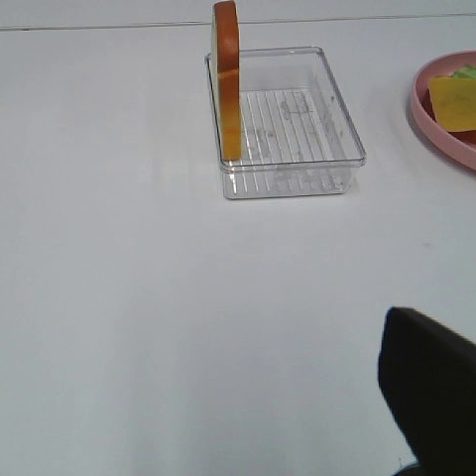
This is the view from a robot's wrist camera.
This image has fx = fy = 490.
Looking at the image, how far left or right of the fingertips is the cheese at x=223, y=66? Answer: The horizontal offset in the image from the tool tip to the cheese at x=223, y=66 is 41 mm right.
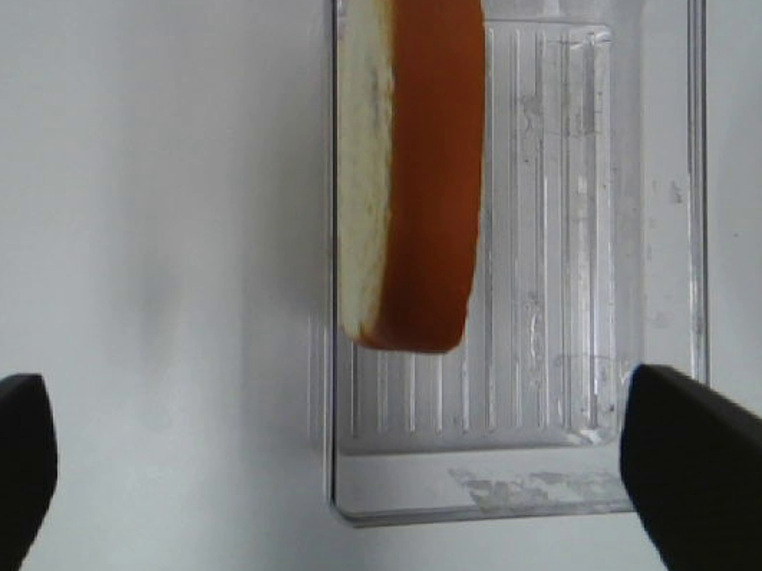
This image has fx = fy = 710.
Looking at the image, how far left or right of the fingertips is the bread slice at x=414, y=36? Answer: The horizontal offset in the image from the tool tip to the bread slice at x=414, y=36 is 16 mm right.
